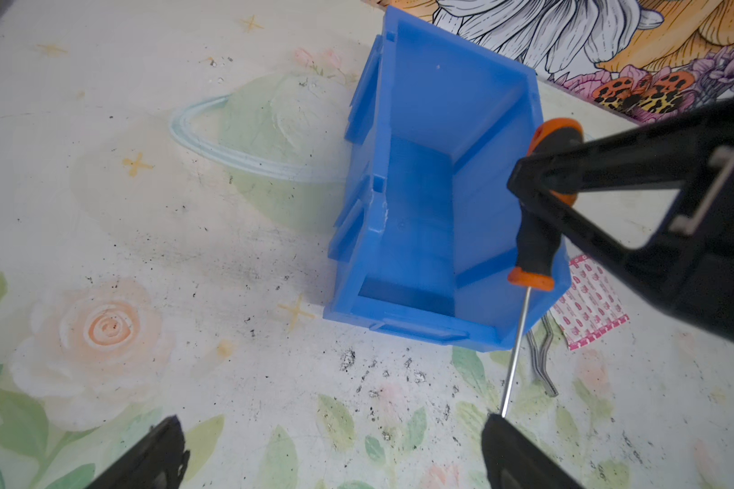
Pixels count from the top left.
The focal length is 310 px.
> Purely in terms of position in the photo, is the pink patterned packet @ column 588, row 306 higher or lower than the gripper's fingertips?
The pink patterned packet @ column 588, row 306 is higher in the photo.
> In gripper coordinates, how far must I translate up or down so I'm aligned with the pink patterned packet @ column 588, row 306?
Move 12.2 cm down.
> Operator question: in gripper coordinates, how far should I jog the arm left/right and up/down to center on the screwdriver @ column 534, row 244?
You'd move 10.8 cm right and 2.3 cm up.
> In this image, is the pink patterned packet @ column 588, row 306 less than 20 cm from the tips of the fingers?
no
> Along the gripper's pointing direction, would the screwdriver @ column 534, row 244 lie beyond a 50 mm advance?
yes
